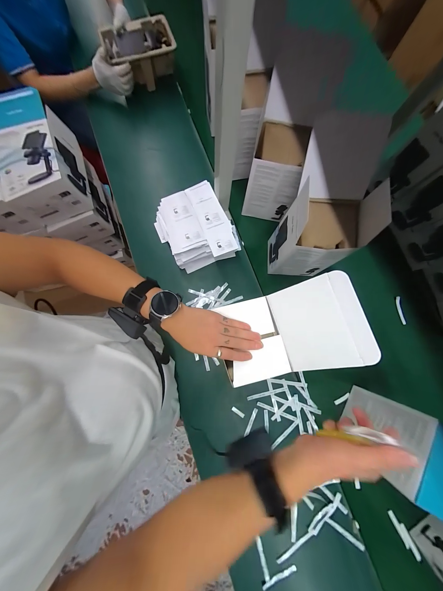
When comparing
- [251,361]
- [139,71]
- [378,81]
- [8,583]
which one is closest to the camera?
[8,583]

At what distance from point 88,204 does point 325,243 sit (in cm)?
65.2

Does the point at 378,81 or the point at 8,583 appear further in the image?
the point at 378,81

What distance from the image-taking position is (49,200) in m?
0.522

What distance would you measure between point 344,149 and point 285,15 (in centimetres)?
47.6

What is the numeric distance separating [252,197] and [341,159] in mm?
226

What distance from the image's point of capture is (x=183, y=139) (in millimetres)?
754

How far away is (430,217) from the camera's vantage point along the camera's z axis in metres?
0.556

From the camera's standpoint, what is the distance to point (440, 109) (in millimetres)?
463

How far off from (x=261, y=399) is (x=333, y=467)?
1.111ft

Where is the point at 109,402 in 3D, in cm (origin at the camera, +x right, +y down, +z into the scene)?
(-15.8, 15.1, 28.0)

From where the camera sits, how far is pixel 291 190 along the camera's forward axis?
1.689ft

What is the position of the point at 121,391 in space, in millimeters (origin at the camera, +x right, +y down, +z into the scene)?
(-152, 146, 302)

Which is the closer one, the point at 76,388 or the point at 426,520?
the point at 76,388

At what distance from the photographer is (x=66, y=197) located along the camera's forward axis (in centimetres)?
53.1

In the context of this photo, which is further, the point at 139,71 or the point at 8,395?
the point at 139,71

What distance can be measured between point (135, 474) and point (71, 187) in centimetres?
144.5

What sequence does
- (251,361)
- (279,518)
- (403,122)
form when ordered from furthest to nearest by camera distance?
(403,122)
(251,361)
(279,518)

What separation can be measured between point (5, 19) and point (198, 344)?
3.576 ft

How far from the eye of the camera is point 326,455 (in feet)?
0.820

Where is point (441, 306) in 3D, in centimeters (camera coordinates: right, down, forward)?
(66.5, 3.3, 59.9)

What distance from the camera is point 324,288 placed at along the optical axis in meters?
0.321

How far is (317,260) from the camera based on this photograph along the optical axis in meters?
0.479
